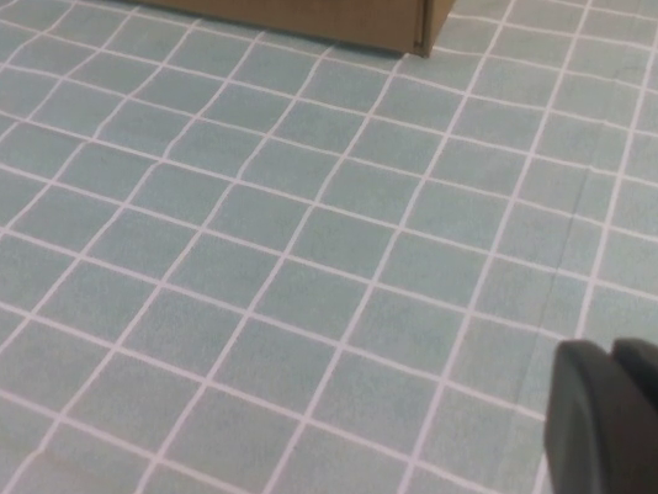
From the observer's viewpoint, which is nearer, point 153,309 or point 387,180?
point 153,309

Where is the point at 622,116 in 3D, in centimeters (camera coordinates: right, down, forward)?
(17.4, -7.8, 44.9)

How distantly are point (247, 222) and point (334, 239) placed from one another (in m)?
0.048

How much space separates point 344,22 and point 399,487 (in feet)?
1.008

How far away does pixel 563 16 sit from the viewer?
524 mm

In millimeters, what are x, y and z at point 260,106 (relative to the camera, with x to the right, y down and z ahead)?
(-42, -87, 462)

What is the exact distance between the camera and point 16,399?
324mm

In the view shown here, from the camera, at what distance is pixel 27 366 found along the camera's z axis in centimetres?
33.6

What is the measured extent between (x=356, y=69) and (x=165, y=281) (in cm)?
20.3

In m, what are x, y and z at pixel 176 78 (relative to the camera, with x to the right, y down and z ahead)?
(-0.098, -0.109, 0.482)

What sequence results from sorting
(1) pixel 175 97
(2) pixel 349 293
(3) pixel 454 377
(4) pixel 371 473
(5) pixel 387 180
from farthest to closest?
(1) pixel 175 97 → (5) pixel 387 180 → (2) pixel 349 293 → (3) pixel 454 377 → (4) pixel 371 473

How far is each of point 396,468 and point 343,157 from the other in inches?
7.56

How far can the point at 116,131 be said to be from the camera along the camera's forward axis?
17.61 inches

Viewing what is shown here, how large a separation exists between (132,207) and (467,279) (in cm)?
18.2

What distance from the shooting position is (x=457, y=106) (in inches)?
18.07

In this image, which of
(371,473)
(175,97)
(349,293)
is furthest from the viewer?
(175,97)

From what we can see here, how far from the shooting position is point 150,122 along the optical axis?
1.484ft

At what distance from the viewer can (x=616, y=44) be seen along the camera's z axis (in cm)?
49.9

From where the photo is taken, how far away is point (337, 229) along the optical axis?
0.390 meters

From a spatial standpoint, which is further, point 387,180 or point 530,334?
point 387,180

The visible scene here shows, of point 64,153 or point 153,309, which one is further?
point 64,153

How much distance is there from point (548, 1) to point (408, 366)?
0.328 metres

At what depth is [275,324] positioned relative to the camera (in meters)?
0.350
